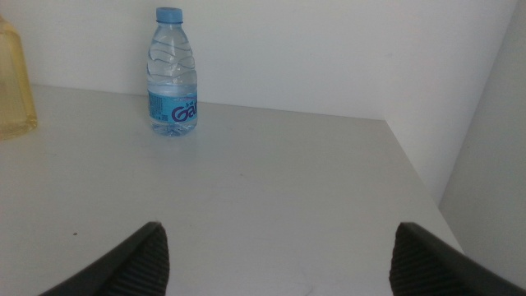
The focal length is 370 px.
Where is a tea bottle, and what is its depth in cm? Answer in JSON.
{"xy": [14, 86], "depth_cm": 47.3}
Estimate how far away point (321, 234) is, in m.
0.360
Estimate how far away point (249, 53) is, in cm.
60.3
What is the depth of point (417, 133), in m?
0.670
